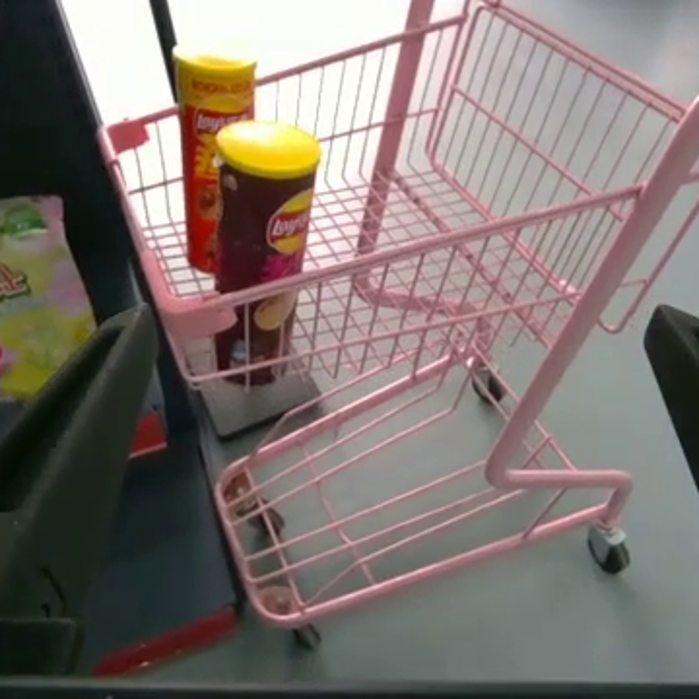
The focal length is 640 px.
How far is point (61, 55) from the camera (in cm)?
67.5
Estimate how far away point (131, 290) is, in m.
0.783
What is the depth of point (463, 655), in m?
1.000
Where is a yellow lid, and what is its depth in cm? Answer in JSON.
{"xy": [266, 148], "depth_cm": 41.6}
